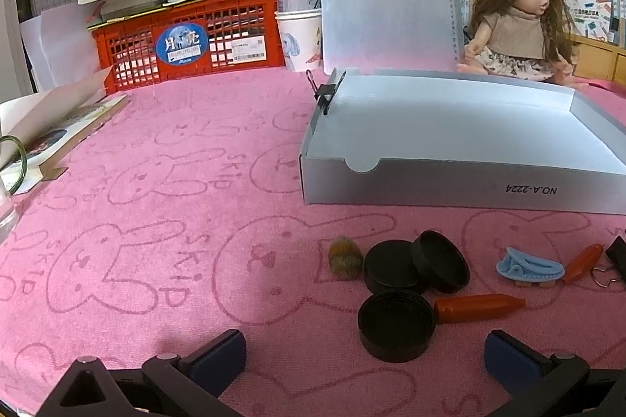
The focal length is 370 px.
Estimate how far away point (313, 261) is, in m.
0.196
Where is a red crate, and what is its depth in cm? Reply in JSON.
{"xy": [127, 45], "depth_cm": 49.8}
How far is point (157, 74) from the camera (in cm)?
54.4
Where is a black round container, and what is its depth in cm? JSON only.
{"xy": [395, 321], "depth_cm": 15.8}
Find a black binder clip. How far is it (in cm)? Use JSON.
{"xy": [324, 93], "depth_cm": 30.4}
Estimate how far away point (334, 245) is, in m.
0.185
